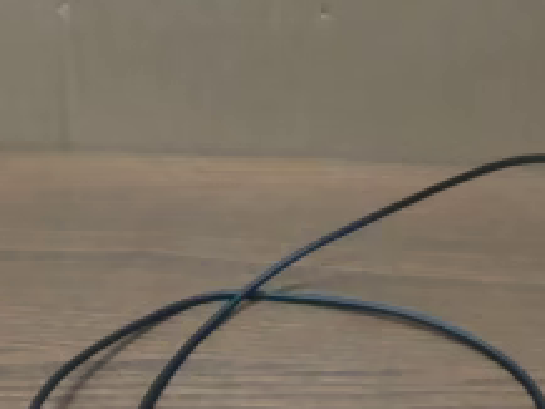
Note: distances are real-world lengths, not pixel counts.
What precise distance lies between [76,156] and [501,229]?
12.57 inches

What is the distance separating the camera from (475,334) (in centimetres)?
44.2

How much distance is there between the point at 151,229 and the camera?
53.0 centimetres

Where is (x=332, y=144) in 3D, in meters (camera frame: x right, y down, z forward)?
(0.046, -0.047, 0.637)

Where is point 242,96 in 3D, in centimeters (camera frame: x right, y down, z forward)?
(-2.4, -8.3, 62.2)

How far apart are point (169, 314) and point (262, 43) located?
246 millimetres

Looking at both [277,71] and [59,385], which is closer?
[59,385]

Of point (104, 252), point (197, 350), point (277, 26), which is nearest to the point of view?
point (197, 350)

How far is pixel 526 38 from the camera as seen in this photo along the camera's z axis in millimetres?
599

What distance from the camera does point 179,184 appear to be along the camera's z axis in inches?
23.20

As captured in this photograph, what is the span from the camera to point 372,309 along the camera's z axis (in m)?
0.457

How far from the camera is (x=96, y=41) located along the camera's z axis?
60.6 cm

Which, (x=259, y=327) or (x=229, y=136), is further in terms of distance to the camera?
(x=229, y=136)

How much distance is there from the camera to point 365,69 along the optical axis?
610 millimetres

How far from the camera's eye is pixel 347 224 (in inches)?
21.32

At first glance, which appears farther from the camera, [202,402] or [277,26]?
[277,26]

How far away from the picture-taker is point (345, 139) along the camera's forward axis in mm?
635

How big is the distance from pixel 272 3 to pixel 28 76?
7.70 inches

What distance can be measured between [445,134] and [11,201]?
326 millimetres

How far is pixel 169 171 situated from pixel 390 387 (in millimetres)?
276

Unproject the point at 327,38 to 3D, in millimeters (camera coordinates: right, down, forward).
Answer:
(40, -122, 602)

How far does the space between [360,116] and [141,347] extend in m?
0.286

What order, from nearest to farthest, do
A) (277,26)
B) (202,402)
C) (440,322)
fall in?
(202,402), (440,322), (277,26)
